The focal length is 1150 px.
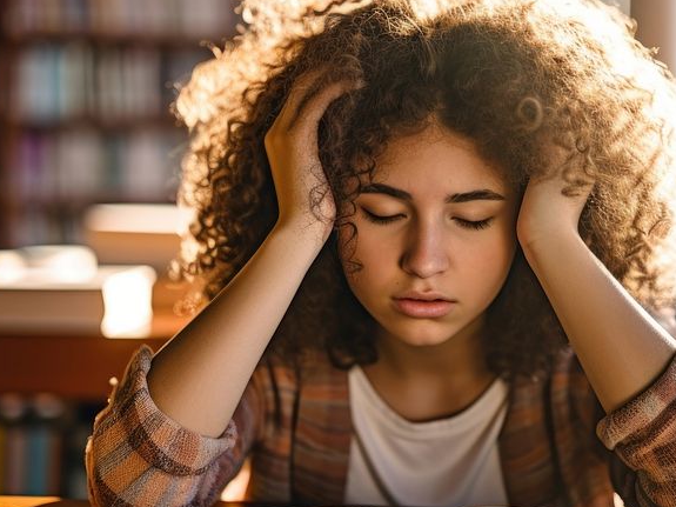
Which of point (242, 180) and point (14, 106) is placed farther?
point (14, 106)

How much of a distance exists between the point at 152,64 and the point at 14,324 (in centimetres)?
309

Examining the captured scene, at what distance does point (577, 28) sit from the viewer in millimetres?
1228

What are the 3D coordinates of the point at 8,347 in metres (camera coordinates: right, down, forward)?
(-0.47, 0.14, 1.69)

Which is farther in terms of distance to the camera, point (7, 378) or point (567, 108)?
point (7, 378)

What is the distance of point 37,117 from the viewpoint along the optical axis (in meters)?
4.63

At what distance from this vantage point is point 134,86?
4.67m

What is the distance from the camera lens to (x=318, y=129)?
45.8 inches

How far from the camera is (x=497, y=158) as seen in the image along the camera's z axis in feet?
3.67

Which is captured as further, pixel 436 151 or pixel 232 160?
pixel 232 160

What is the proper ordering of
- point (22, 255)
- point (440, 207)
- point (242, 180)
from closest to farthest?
point (440, 207) < point (242, 180) < point (22, 255)

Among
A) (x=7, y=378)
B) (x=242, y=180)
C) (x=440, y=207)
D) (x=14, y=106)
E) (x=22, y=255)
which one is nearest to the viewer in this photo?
(x=440, y=207)

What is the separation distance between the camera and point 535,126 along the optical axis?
1.11 metres

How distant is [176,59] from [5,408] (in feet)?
6.00

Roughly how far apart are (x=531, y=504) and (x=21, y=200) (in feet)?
12.2

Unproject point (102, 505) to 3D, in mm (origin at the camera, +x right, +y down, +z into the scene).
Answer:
(-199, 214, 989)

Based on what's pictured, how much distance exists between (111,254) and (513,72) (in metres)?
1.49

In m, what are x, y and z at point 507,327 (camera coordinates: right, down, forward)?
(0.19, 0.08, 1.27)

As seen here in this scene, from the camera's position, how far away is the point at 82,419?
103 inches

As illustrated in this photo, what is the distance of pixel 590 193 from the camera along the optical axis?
46.5 inches

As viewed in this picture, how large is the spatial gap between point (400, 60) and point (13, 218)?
146 inches

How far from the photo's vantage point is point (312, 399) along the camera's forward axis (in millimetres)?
1295

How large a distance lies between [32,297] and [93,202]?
309cm
